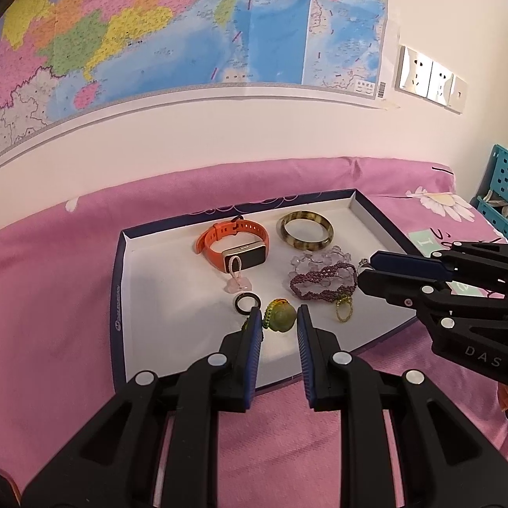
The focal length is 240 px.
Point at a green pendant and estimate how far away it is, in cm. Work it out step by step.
Location: (281, 315)
Endpoints: (277, 331), (283, 299)
Span in pixels = √((283 - 277)² + (331 - 299)²) = 33 px
Real span ≈ 1.8 cm
Depth = focal length × real span / span in pixels = 240 × 1.8 / 33 = 13.1 cm
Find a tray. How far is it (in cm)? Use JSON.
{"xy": [127, 297], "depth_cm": 18.8}
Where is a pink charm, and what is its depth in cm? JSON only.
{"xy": [237, 285], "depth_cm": 21.3}
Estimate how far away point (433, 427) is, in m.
0.042
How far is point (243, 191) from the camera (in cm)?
32.0
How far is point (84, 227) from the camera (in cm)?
24.5
